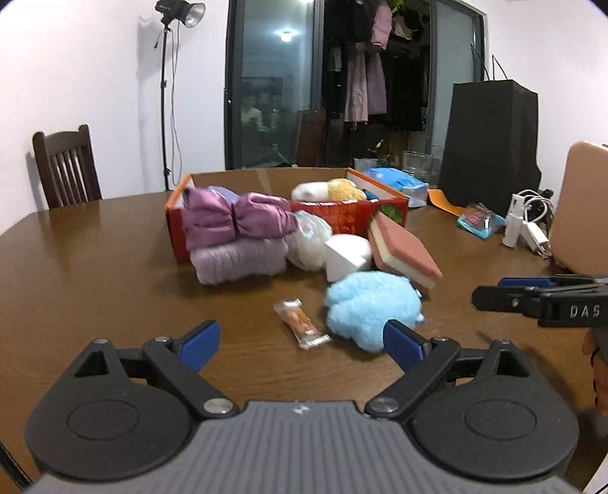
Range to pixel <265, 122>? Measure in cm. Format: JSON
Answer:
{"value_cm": 191.0}
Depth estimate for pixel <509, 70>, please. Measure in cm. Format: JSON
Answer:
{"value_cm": 174.9}
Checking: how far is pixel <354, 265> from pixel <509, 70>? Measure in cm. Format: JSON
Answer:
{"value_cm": 301.7}
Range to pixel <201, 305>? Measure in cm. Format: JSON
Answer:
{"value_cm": 26.4}
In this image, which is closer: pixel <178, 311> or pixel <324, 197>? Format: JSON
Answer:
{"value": "pixel <178, 311>"}
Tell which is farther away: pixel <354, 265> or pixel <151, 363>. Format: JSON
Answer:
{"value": "pixel <354, 265>"}
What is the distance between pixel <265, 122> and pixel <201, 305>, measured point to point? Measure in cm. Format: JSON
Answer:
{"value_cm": 193.7}
